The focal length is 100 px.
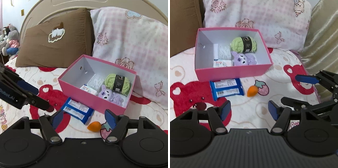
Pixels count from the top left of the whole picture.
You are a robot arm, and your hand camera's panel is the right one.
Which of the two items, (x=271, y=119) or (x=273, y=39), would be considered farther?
(x=273, y=39)

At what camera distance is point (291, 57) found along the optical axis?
1.912ft

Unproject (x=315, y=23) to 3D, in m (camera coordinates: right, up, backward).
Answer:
(0.583, 0.541, -0.628)

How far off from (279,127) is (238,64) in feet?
1.206

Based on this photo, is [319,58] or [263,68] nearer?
[263,68]

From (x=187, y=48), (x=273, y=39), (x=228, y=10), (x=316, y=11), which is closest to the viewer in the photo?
(x=228, y=10)

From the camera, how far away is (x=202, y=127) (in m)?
0.059

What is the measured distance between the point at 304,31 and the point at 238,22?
0.426 m

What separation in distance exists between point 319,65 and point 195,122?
0.936 metres

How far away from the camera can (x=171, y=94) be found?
28.0 cm

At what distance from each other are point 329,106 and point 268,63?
305 millimetres

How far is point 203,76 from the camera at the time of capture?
0.992ft

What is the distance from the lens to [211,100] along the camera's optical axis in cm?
34.1

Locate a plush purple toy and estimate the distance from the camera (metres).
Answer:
(242, 59), 0.406 metres

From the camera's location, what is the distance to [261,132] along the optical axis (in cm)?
6.1

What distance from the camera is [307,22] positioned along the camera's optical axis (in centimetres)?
45.7

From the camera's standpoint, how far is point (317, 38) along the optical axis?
2.267 feet

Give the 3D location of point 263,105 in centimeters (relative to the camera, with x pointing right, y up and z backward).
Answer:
(4.0, -9.1, -40.6)

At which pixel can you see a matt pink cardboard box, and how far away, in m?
[233,72], 0.340 m

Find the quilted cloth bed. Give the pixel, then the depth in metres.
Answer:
[254,112], 0.382 metres
